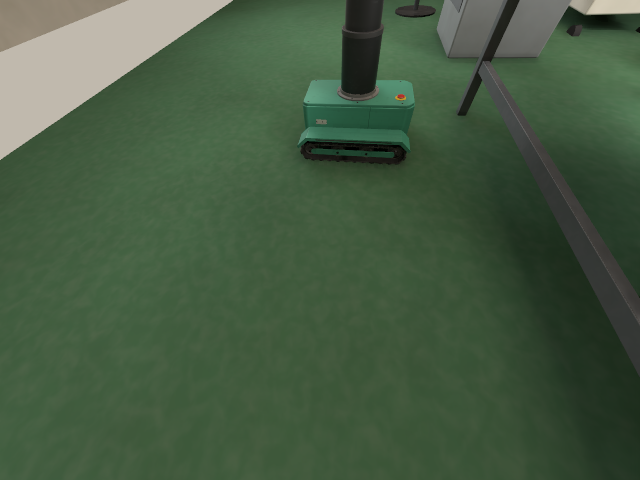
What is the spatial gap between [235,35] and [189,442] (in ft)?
10.97

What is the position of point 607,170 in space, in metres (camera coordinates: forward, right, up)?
(1.042, 1.305, 0.315)

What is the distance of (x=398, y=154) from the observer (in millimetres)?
1118

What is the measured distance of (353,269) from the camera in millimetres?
831

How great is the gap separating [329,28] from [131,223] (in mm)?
2744

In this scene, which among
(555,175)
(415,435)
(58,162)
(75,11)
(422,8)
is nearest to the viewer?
(415,435)

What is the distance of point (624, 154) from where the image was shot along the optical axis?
3.593ft

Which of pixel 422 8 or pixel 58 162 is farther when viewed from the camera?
pixel 422 8

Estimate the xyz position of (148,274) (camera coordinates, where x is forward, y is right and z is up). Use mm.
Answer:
(864, -646, -130)

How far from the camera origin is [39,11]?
2.85 m

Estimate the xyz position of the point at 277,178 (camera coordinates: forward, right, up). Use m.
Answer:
(1.131, -0.209, 0.303)

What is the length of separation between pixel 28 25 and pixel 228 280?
4.62 m

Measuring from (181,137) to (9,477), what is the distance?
1.46m

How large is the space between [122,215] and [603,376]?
1.78m

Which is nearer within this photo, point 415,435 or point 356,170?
point 415,435

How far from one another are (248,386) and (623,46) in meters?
3.39

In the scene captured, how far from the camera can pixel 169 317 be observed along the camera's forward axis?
30.20 inches

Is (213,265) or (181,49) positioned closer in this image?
(213,265)

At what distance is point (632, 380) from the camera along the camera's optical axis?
606 mm

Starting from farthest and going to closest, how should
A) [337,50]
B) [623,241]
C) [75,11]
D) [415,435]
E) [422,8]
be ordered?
1. [75,11]
2. [422,8]
3. [337,50]
4. [623,241]
5. [415,435]

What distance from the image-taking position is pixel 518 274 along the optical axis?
787 mm

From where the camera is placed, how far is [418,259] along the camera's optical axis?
839mm

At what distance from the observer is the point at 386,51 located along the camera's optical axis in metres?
1.98
